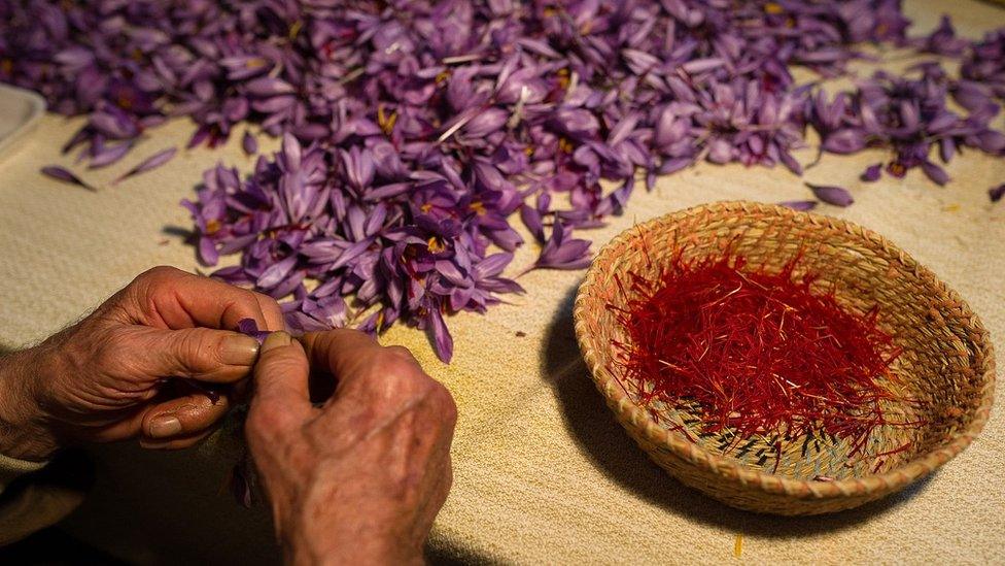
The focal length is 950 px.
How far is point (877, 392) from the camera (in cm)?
56.3
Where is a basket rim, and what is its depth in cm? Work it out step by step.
Position in the image: (730, 464)
Edges: (576, 325), (986, 421)
Size in pixels = √((986 - 576)² + (421 - 325)²) = 421 px
Actual size ≈ 20.7 cm
Distance from the camera = focal length · actual size / size in pixels = 950 · 20.7 / 421 = 46.7 cm
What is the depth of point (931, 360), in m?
0.558
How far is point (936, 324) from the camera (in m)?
0.551
